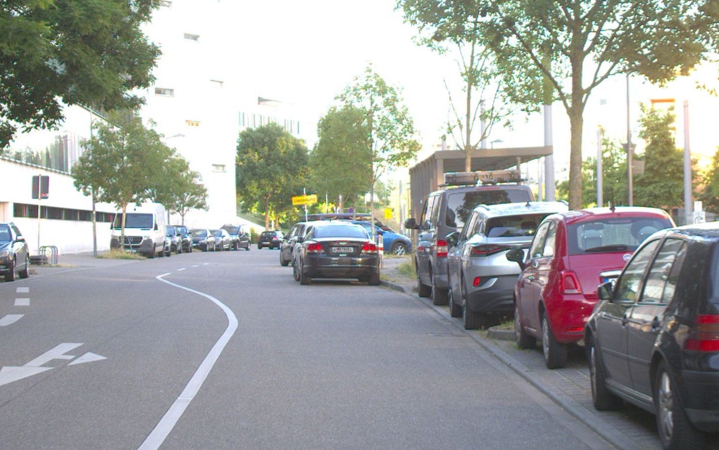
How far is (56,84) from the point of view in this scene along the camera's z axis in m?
35.4

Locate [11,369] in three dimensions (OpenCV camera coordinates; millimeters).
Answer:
(-3272, 1346, 15678)

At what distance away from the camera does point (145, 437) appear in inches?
443

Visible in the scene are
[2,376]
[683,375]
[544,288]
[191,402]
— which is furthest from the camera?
[544,288]

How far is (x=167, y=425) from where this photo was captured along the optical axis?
11.9m

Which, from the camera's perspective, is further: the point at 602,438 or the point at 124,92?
the point at 124,92

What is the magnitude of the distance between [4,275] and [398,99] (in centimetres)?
2577

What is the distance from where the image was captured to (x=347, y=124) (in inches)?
2364

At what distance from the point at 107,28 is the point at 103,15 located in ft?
1.12

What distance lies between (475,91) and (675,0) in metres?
14.7

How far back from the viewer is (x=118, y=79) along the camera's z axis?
108 feet

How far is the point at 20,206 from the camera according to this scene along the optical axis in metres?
68.3

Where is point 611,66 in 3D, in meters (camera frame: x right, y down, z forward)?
(3.03, -1.89, 20.31)

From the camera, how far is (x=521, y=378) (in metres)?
15.9

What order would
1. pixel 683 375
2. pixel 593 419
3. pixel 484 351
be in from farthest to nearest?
pixel 484 351, pixel 593 419, pixel 683 375

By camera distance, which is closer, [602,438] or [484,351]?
[602,438]

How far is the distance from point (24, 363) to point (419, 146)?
44343mm

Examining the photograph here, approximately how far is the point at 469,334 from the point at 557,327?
5.08 m

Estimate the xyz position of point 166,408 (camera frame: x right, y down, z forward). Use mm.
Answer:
(-1494, 1411, 12953)

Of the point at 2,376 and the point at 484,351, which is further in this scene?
the point at 484,351

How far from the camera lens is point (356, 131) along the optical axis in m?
60.1

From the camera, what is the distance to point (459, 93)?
3373 cm

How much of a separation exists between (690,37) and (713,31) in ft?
1.91
